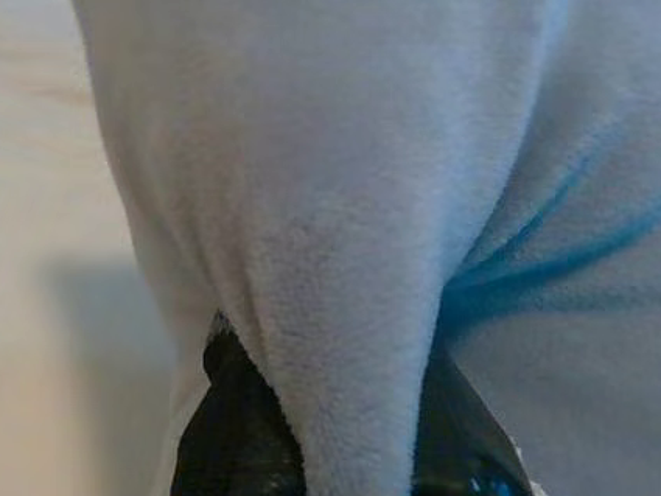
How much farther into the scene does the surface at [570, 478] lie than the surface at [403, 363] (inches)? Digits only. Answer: 1.2
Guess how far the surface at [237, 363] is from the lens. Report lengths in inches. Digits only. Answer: 2.6
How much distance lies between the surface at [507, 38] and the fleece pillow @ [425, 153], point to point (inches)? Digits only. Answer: 1.1
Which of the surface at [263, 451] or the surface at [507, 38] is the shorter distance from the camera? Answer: surface at [263, 451]
